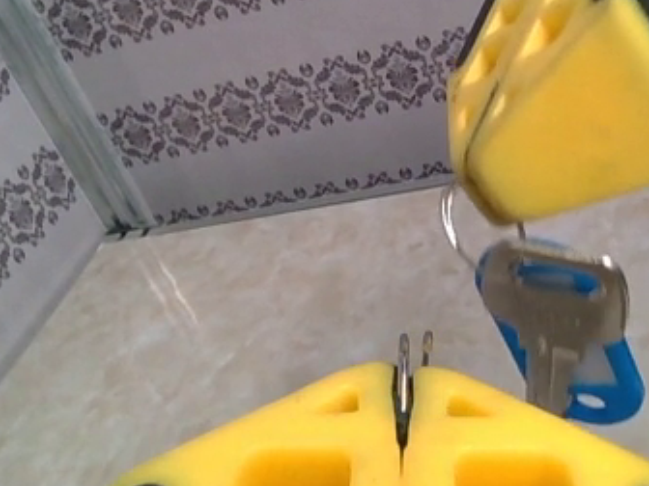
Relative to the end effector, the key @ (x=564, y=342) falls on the right.
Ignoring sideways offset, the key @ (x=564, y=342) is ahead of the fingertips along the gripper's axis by 37 millimetres.
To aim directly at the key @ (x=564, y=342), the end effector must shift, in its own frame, down.
